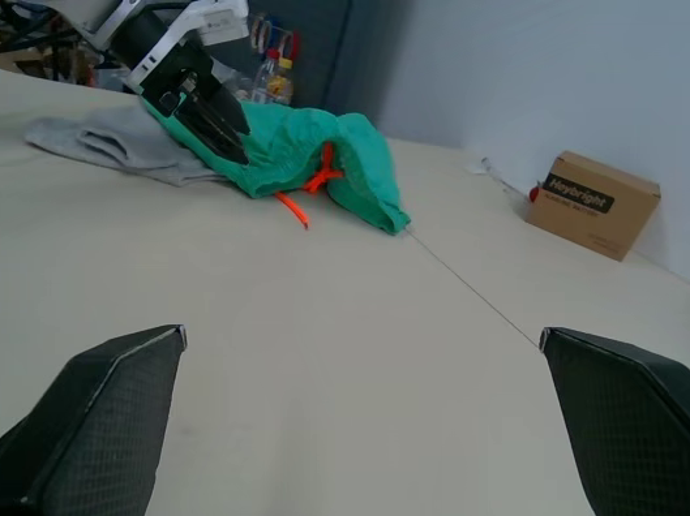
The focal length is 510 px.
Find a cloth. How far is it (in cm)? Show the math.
Pixel: (285, 143)
Edge pixels: (268, 194), (291, 108)
Size in the image = √((291 - 268)² + (194 - 108)²) = 89 px
True size ≈ 8.6 cm
Distance from the camera = focal length · true size / size in the image = 510 · 8.6 / 89 = 49.3 cm
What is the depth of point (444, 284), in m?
0.434
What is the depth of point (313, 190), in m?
0.501
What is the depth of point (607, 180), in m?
0.641
